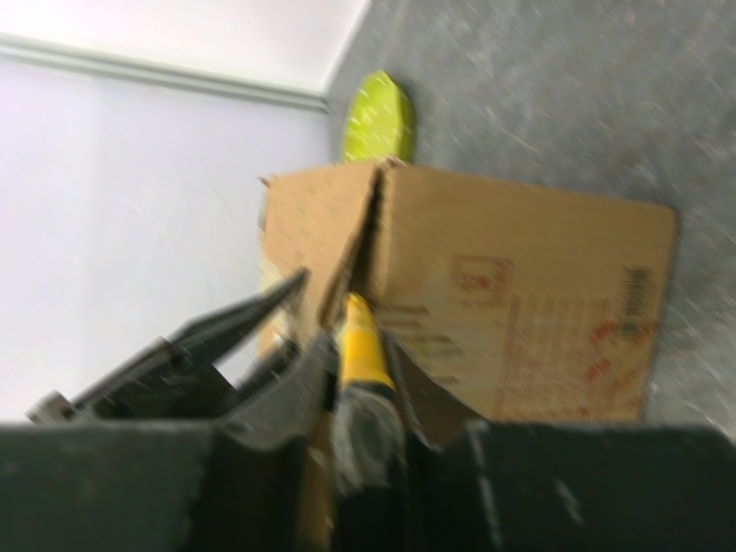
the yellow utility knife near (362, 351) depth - 112 millimetres
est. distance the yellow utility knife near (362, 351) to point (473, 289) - 97 millimetres
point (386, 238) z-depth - 182 millimetres
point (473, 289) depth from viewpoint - 196 millimetres
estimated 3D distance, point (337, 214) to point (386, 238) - 42 millimetres
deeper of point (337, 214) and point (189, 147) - Point (189, 147)
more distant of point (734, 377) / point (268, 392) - Point (734, 377)
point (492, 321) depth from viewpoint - 206 millimetres
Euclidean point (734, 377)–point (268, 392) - 248 millimetres
